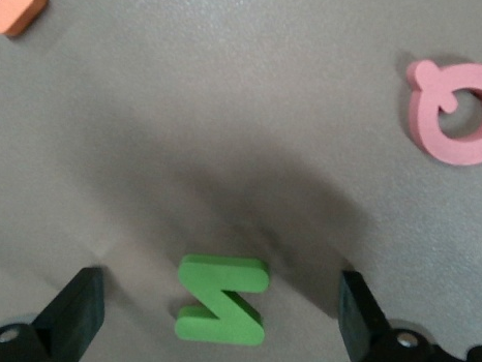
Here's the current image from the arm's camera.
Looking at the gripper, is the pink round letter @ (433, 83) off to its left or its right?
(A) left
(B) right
B
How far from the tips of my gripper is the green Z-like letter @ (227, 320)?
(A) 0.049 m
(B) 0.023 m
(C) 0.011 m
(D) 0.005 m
B
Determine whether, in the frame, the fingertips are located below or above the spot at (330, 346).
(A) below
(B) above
B
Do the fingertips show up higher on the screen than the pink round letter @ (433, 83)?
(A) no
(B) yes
A
